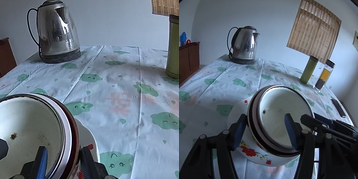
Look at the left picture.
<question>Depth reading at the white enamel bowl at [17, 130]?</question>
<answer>15.5 cm</answer>
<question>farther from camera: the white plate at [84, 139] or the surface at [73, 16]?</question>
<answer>the surface at [73, 16]</answer>
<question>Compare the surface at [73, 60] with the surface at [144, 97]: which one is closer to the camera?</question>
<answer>the surface at [144, 97]</answer>
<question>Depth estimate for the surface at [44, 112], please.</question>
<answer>14.4 cm</answer>
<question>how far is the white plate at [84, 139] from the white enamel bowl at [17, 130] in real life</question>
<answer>8.6 cm</answer>
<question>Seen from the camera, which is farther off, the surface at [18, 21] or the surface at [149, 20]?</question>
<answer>the surface at [18, 21]</answer>
